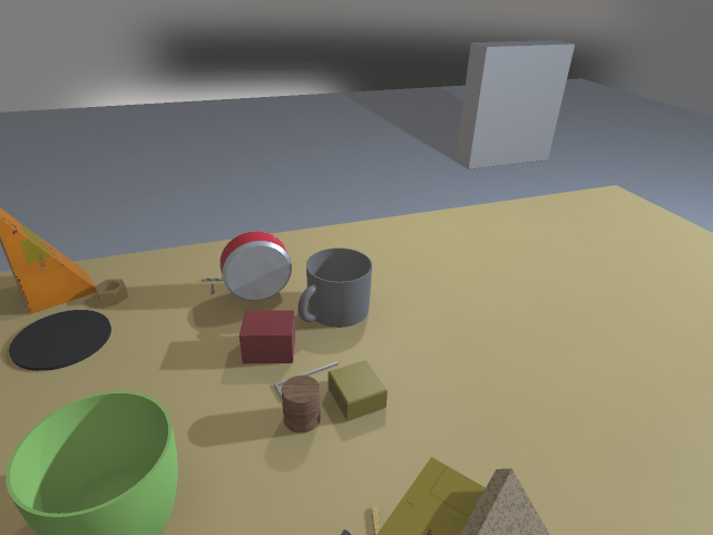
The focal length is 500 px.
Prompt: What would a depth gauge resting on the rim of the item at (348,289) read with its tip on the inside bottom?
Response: 0.06 metres.

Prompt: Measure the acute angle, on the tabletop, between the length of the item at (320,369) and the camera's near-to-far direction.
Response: 60°.

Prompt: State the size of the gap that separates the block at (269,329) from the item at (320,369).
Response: 0.02 metres.

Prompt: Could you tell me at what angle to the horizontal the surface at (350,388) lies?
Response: 0°.

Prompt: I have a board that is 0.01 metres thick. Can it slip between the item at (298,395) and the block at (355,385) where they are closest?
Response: Yes.

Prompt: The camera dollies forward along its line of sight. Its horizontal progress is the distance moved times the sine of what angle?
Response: 58°.

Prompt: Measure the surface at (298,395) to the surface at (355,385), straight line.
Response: 0.06 metres.

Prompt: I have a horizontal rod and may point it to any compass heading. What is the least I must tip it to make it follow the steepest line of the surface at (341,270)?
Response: 89°.

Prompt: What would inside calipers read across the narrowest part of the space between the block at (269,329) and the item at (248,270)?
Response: 0.07 metres.

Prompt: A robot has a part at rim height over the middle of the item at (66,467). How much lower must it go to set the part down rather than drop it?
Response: 0.07 metres.

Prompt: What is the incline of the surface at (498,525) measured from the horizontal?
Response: 50°.

